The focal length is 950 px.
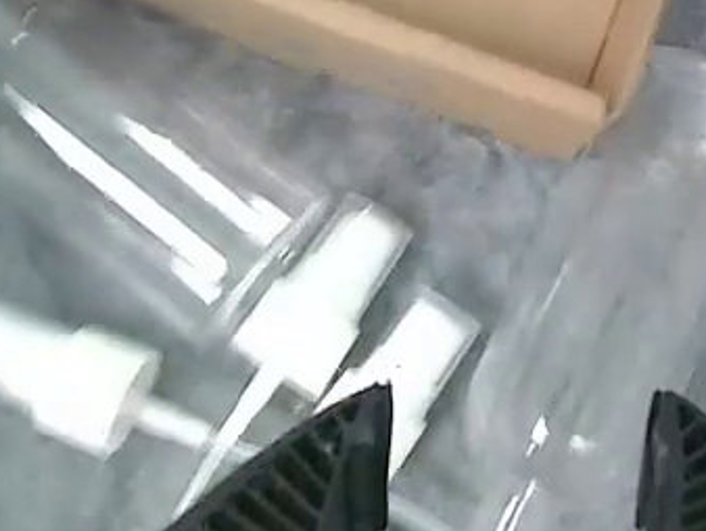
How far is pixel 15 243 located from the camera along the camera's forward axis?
24.0 centimetres

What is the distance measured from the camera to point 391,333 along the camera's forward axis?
226 mm

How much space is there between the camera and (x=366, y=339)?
23.0cm

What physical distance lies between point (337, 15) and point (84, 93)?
3.43 inches

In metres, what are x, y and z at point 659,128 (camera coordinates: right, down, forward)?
(0.071, -0.032, 0.215)

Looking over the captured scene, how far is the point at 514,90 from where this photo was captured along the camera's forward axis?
174mm

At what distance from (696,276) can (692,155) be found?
28 mm

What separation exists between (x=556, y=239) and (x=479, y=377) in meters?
0.038

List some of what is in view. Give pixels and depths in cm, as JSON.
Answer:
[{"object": "cardboard box", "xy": [285, 28], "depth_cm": 19.6}]

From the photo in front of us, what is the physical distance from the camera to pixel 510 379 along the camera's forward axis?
224mm

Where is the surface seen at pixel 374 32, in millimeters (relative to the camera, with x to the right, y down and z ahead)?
(4, -44, 178)

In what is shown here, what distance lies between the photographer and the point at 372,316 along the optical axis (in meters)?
0.230

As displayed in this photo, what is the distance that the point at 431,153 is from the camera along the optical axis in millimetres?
229

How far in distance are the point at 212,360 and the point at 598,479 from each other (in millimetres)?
97

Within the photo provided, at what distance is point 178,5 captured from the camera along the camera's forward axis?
8.64 inches
